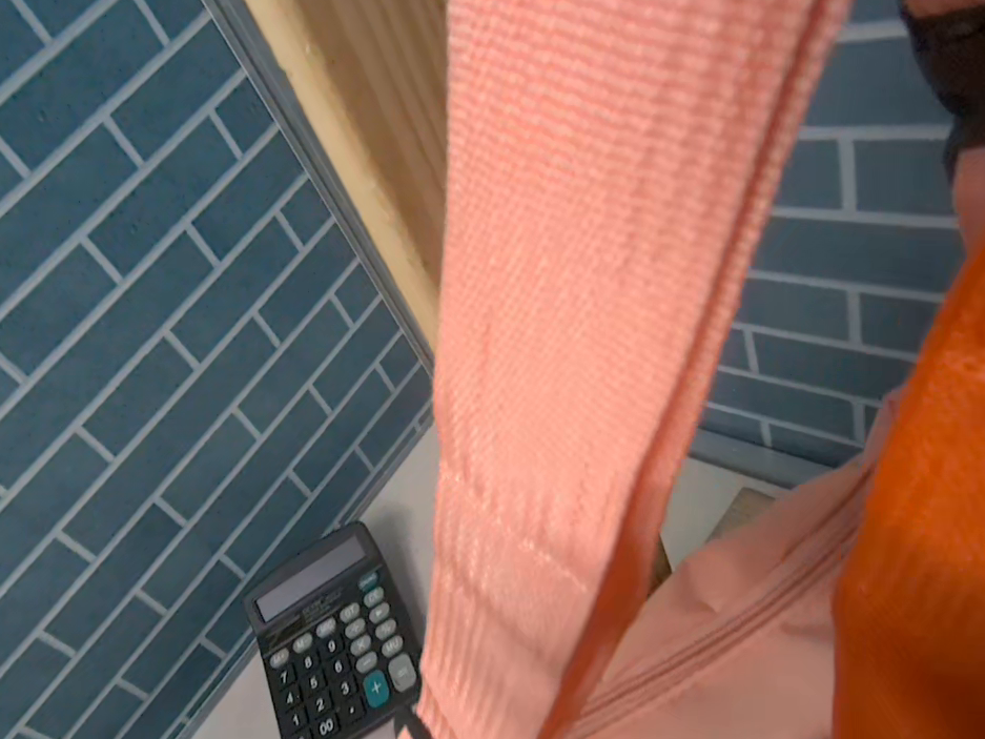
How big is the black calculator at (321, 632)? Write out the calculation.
Real span ≈ 14.5 cm
Edge pixels: (286, 560), (370, 731)
Span in pixels = √((370 - 286)² + (731 - 560)²) = 191 px
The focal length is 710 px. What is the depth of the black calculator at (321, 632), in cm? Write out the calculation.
Depth = focal length · real span / span in pixels = 710 · 14.5 / 191 = 53.9 cm
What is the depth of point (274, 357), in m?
0.585
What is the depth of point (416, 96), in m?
0.153
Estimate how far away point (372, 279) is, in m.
0.623
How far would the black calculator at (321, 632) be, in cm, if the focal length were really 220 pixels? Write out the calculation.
Depth = focal length · real span / span in pixels = 220 · 14.5 / 191 = 16.7 cm
